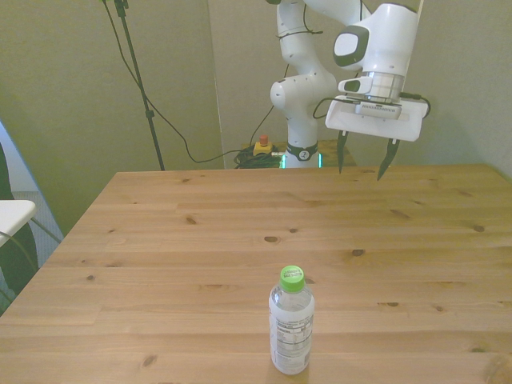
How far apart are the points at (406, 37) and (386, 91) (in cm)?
10.2
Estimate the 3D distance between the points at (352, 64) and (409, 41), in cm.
11.5
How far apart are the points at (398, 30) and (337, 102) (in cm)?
16.9
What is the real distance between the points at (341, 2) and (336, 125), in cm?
34.0
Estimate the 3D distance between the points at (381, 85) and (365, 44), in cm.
9.7
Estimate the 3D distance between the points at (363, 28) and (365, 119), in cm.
18.7
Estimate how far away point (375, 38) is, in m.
0.614
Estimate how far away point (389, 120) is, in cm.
65.6
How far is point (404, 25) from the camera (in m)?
0.588
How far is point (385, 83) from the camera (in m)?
0.618
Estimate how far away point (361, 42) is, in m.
0.643
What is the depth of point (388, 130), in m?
0.661
